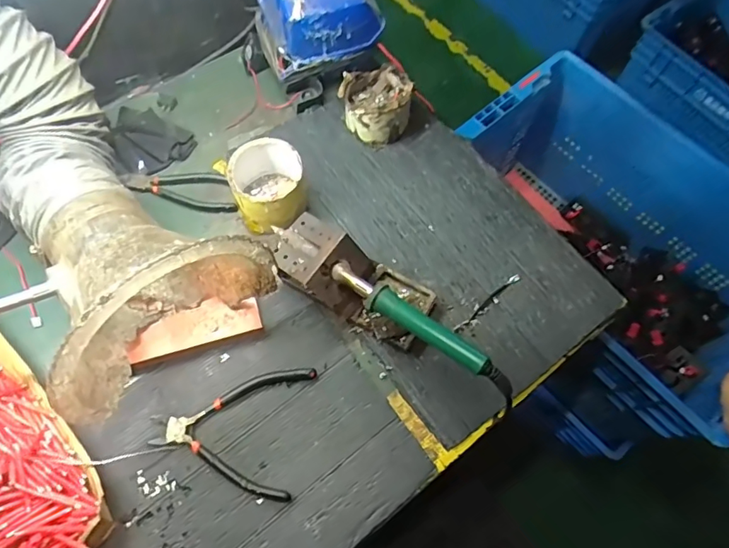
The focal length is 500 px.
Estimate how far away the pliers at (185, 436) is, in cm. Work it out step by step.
Opposite edges: (150, 444), (317, 372)
Physical span across the line of sight ≈ 17.9 cm
Apparent span = √((317 − 150)² + (444 − 372)²) = 182 px
Depth = focal length × physical span ÷ apparent span = 500 × 17.9 ÷ 182 = 49.2 cm
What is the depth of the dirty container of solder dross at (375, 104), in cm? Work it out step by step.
Opposite edges: (383, 63), (383, 144)
Physical span across the line of sight ≈ 10.3 cm
Apparent span = 144 − 63 = 81 px
Depth = focal length × physical span ÷ apparent span = 500 × 10.3 ÷ 81 = 63.6 cm
